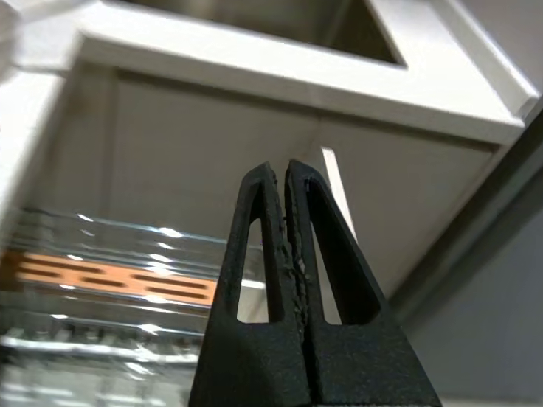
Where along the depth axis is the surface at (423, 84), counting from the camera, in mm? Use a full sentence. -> The camera is separated from the surface at (423, 84) by 752 mm.
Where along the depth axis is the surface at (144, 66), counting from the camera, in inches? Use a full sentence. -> The distance between the lens and the surface at (144, 66) is 24.8 in.
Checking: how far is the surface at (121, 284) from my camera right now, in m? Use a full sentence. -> The range from the camera to the surface at (121, 284) is 0.669 m.
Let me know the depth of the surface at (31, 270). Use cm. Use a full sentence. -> The surface at (31, 270) lies at roughly 64.2 cm from the camera.
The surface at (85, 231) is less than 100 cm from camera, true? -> yes
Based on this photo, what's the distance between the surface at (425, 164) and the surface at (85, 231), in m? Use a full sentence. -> Between the surface at (425, 164) and the surface at (85, 231), the distance is 0.576 m.
